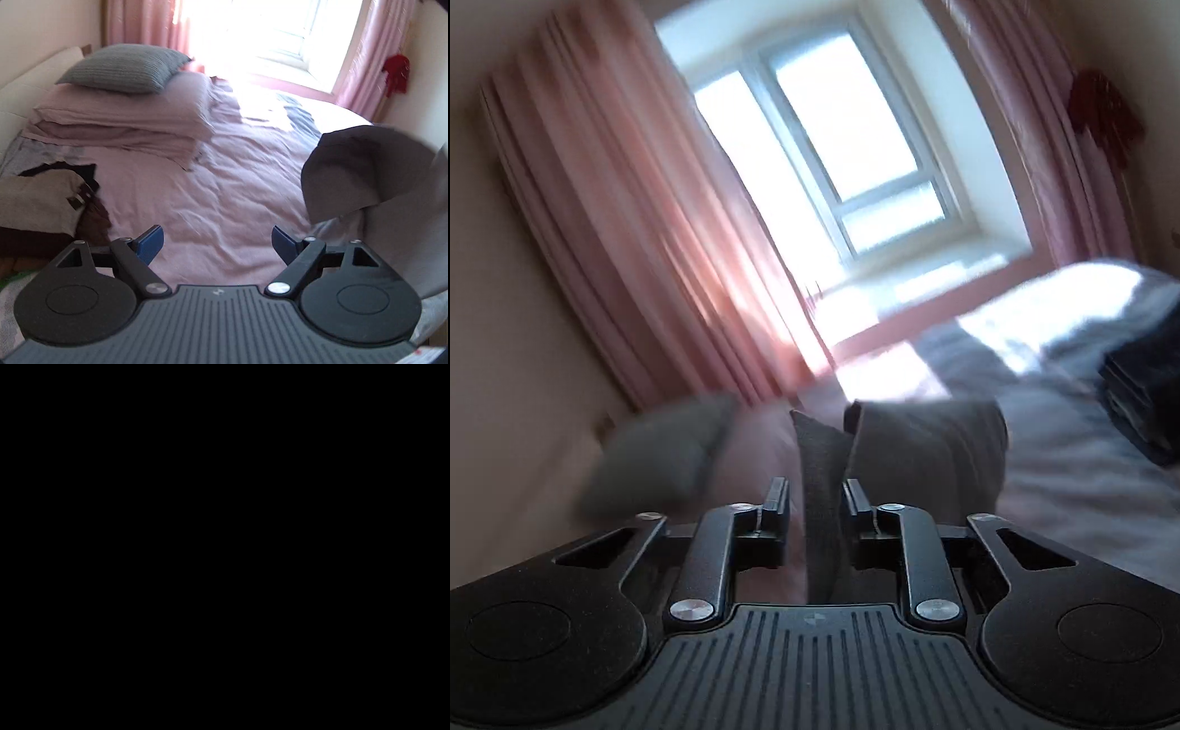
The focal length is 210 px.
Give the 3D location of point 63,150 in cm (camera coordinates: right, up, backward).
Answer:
(-53.7, 9.6, -58.0)

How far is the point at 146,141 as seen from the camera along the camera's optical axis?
634mm

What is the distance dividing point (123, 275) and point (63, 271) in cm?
2.6

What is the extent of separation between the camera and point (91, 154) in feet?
1.947

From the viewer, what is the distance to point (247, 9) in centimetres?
178.7

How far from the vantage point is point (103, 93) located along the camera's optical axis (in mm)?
603

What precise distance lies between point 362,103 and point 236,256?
2029 millimetres

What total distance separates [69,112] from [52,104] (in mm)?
105

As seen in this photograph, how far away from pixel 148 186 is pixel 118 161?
14.9 centimetres

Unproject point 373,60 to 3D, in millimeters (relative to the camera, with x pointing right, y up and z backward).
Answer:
(1448, 1089, -1288)

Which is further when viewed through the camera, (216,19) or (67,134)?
(216,19)

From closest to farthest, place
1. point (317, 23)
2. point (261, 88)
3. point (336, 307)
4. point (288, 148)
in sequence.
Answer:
point (336, 307) < point (288, 148) < point (261, 88) < point (317, 23)

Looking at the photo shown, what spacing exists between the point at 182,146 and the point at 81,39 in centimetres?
139.7

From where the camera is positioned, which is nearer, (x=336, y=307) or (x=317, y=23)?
(x=336, y=307)

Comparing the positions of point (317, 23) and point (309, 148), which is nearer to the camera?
point (309, 148)

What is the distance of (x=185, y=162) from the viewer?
0.633 meters

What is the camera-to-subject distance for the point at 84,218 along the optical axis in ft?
1.404

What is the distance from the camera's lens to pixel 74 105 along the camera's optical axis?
57.7 cm

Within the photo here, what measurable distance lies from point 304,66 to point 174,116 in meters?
2.399

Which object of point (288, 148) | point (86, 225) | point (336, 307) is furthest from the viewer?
point (288, 148)

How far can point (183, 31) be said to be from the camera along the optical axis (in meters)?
1.304

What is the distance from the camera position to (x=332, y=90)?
5.891ft

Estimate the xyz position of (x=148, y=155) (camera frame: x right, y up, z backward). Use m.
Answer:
(-0.222, 0.071, -0.640)
